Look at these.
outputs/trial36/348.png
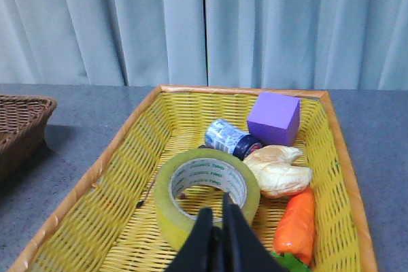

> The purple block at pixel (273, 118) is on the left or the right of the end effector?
Right!
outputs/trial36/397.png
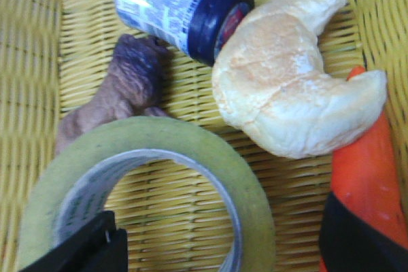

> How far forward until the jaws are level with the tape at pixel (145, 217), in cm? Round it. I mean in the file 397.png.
About 9 cm, forward only.
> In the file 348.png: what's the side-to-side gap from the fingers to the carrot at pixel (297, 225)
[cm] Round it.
About 8 cm to the right.
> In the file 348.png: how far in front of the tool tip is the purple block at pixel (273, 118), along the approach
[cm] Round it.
36 cm in the pointing direction.
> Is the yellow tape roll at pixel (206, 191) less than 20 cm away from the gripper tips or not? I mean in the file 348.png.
no
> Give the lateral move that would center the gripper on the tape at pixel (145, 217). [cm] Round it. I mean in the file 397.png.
That's 5 cm to the left.
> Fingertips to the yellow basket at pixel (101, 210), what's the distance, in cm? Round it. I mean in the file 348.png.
29 cm in a straight line.
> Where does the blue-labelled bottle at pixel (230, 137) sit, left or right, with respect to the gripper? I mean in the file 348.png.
Right, no doubt.
